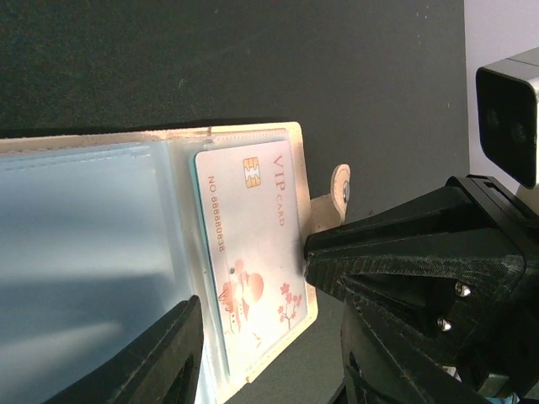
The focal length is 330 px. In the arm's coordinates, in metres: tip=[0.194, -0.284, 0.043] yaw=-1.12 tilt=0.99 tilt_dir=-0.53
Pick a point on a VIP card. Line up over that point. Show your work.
VIP card: pixel (248, 252)
Going straight down, the gripper lands at: (208, 302)
Error right in the picture ≈ 0.019 m
Error up in the picture ≈ 0.016 m
Picture right, in the arm's axes = (cos(yaw), sin(yaw)) = (cos(-1.12), sin(-1.12)) = (0.436, -0.900)
Picture up, in the arm's axes = (-sin(yaw), cos(yaw)) = (0.900, 0.436)
Move = error right * picture right + error up * picture up = 0.019 * (0.436, -0.900) + 0.016 * (0.900, 0.436) = (0.023, -0.010) m
New position = tip + move = (0.194, -0.284) + (0.023, -0.010) = (0.217, -0.294) m
Length of the move = sqrt(0.023^2 + (-0.010)^2) = 0.025 m
Lined up already (within 0.02 m)? 0.025 >= 0.02, so no
